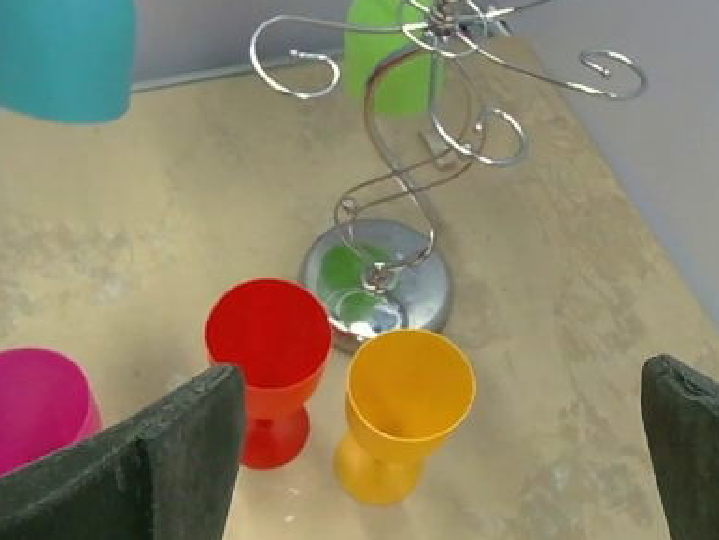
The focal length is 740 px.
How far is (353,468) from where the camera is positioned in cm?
60.4

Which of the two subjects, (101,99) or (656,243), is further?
(656,243)

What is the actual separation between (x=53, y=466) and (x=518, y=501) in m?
0.576

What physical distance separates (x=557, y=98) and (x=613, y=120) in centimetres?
9.2

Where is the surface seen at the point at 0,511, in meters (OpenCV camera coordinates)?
(-0.037, 0.025, 0.080)

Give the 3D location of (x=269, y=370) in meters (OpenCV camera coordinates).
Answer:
(-0.067, 0.077, 0.570)

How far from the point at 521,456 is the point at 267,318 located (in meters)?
0.266

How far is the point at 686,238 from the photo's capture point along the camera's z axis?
75.8 centimetres

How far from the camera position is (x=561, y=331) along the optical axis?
0.712 metres

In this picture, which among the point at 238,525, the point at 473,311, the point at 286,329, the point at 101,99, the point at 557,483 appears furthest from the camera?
the point at 473,311

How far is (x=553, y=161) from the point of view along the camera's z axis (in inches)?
32.81

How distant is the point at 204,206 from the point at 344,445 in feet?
0.922

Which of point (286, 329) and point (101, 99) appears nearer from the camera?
point (101, 99)

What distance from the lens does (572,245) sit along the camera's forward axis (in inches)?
30.37

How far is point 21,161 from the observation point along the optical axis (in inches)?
29.61

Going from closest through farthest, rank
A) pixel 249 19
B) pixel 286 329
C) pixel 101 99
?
pixel 101 99, pixel 286 329, pixel 249 19

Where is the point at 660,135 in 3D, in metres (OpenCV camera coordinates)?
(0.323, -0.145, 0.759)

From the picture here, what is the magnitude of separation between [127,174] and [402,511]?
42.2 cm

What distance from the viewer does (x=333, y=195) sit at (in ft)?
2.530

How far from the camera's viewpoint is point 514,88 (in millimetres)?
890

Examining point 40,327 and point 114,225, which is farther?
point 114,225

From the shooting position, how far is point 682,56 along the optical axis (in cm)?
70.6

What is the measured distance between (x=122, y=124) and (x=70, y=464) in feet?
2.440
